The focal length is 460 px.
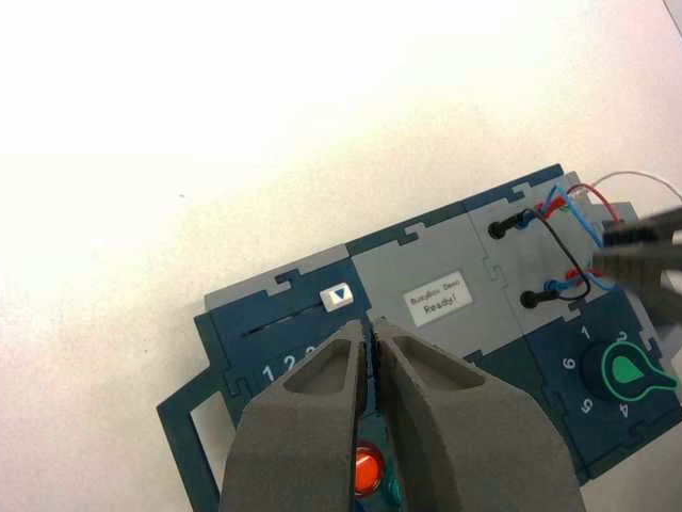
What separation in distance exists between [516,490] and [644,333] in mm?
354

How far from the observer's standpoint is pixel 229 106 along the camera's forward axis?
40.5cm

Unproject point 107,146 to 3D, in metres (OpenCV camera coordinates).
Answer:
(-0.190, -0.089, 0.371)

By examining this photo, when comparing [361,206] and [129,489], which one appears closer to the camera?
[129,489]

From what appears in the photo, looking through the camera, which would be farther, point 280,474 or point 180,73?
point 180,73

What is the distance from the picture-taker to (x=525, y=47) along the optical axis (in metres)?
0.506

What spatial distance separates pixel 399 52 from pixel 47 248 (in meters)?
0.362

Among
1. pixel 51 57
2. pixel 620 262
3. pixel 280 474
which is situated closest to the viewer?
pixel 280 474

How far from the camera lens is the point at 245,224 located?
38.7cm

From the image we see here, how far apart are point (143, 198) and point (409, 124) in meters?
0.252

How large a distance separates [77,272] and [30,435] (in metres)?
0.118

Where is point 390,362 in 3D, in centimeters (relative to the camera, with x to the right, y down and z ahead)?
(1.2, 2.5, 11.1)

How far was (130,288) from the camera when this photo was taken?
0.353 m

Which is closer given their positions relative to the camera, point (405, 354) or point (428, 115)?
point (405, 354)

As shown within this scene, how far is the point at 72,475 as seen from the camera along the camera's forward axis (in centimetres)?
31.7

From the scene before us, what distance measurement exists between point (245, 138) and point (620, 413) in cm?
36.7

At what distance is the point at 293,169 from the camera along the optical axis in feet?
1.337

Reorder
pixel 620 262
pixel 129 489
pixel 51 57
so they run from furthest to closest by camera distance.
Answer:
pixel 51 57 > pixel 129 489 > pixel 620 262

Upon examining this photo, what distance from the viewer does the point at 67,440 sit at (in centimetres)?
32.1

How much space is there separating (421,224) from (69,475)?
0.996ft

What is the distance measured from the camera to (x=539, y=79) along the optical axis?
19.73 inches

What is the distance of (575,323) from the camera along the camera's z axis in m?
0.344

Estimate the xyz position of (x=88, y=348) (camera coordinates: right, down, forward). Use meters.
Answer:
(-0.186, 0.068, 0.337)
